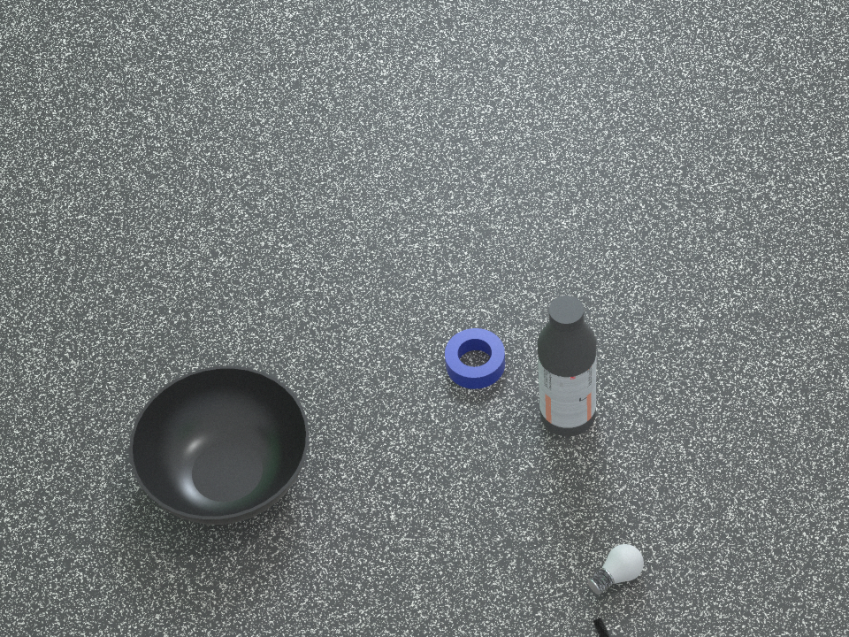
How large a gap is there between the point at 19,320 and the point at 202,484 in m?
0.273

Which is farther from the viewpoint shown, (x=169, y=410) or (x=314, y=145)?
(x=314, y=145)

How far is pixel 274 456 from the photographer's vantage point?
77.29 inches

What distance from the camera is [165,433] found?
1.965 m

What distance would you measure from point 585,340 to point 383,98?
466mm

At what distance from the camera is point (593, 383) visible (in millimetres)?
1919

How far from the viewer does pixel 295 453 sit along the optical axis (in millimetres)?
1940

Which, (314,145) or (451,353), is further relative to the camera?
(314,145)

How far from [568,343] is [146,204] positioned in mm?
519

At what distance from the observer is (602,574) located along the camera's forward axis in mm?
1852

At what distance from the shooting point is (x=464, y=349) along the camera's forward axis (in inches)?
79.52

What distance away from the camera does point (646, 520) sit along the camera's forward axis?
1.908m

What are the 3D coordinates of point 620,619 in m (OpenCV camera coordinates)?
(0.169, 0.260, 1.853)

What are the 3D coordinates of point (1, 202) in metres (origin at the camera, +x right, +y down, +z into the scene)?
(-0.428, -0.118, 2.168)

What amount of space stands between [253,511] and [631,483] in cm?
34.1

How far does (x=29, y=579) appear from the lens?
6.276 feet

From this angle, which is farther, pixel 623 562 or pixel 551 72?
pixel 551 72

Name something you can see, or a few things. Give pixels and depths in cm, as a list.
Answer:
- bottle (567, 369): 187.4 cm
- bowl (219, 444): 197.8 cm
